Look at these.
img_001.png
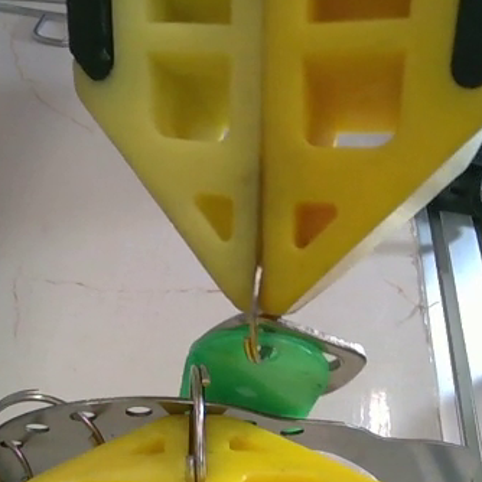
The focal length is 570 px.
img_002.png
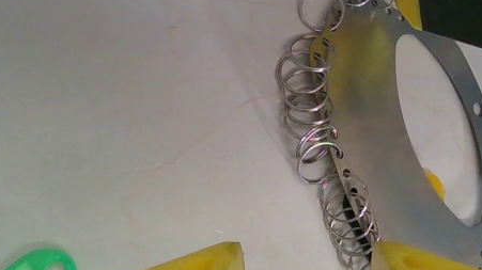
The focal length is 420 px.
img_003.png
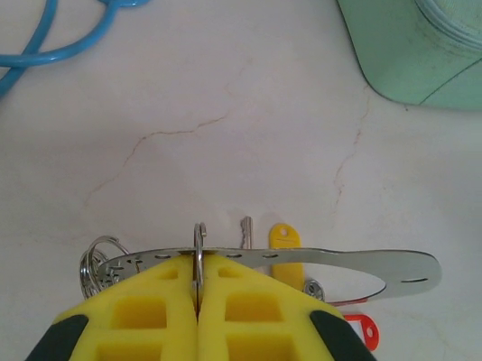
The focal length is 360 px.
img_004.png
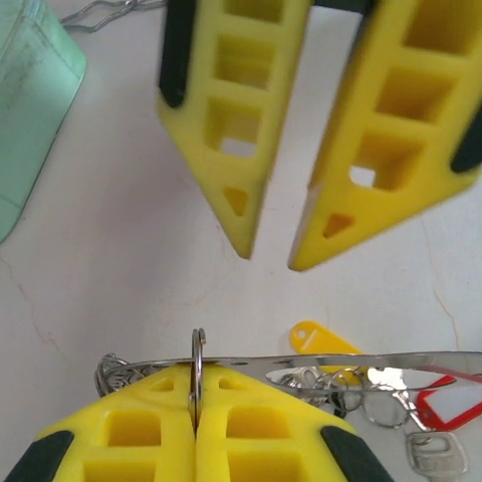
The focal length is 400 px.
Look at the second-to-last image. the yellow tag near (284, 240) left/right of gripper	Right
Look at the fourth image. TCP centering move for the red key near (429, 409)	0.124 m right, 0.098 m down
